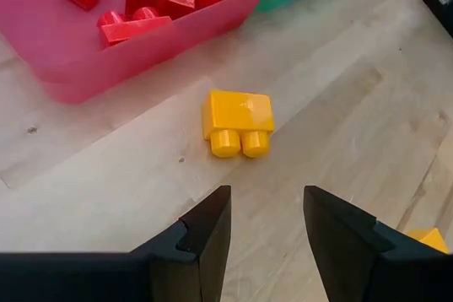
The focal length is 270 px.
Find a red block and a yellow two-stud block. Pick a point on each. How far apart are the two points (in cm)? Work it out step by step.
Red block: pixel (118, 29), depth ≈ 23.3 cm
Yellow two-stud block: pixel (238, 126), depth ≈ 25.7 cm
Difference in the image plane ≈ 13.1 cm
Depth difference = 25.7 − 23.3 = 2.4 cm
Straight-line distance = √(difference in the image plane² + depth difference²) = √(13.1² + 2.4²) = 13.3 cm
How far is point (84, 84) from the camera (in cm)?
21.0
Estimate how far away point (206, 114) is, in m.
0.267
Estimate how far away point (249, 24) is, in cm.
34.4
